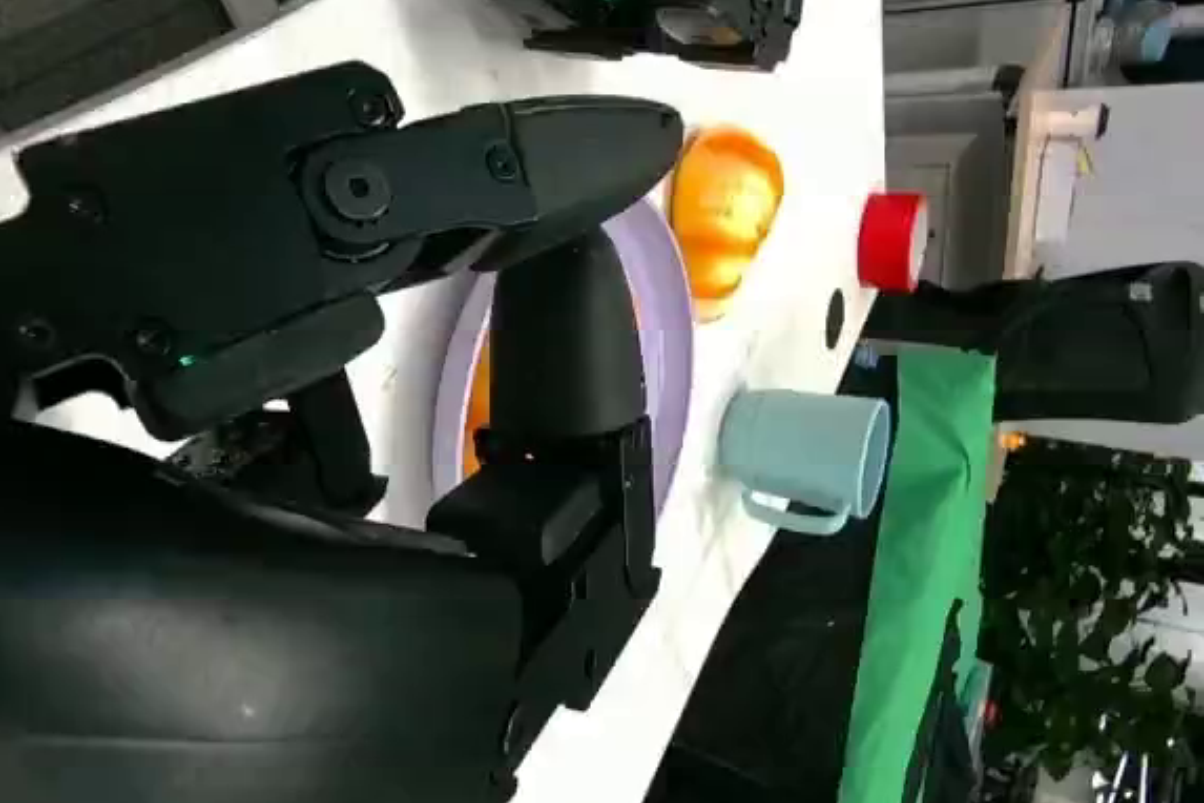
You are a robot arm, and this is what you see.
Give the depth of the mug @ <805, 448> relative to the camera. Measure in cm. Approximately 52.7cm.
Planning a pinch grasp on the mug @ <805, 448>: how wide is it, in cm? Approximately 10.8cm.
